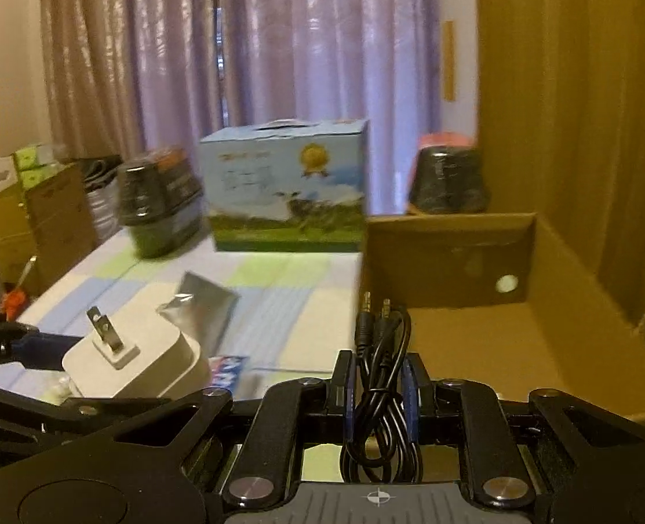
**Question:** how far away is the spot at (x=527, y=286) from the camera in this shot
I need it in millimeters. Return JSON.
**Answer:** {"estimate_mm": 518}

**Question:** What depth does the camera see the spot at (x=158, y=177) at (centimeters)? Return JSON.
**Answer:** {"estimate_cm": 70.2}

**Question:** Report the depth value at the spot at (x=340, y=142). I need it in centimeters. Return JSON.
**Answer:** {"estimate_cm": 62.7}

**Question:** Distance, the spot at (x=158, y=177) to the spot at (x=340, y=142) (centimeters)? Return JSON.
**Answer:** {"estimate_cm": 32.0}

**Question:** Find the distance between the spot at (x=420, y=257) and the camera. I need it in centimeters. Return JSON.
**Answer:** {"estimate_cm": 51.2}

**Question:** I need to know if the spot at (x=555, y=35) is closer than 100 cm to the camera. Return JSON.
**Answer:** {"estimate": true}

